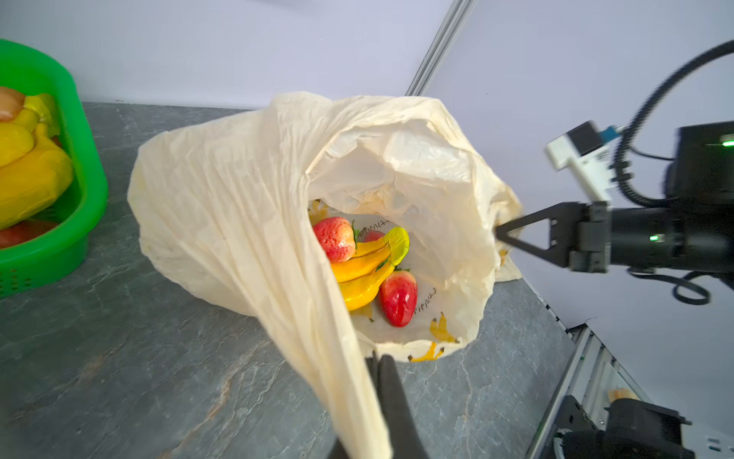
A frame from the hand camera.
Q1. Where along the depth axis is the surface at (x=413, y=387), counting from the camera, in millimeters?
A1. 347mm

Q2. Determine whether the surface at (x=676, y=391) is positioned farther from the camera than the surface at (x=381, y=348).
A2. yes

Q3. Say the depth of the surface at (x=84, y=160). Answer in millimeters.
A3. 234mm

Q4. Is the surface at (x=294, y=74) in front of the surface at (x=103, y=397), as seen from the camera?
A4. no

Q5. the depth at the surface at (x=284, y=419), in millimeters?
A5. 270mm

Q6. how far the surface at (x=284, y=419) from the surface at (x=413, y=387)
Answer in millimeters.
A6. 168mm

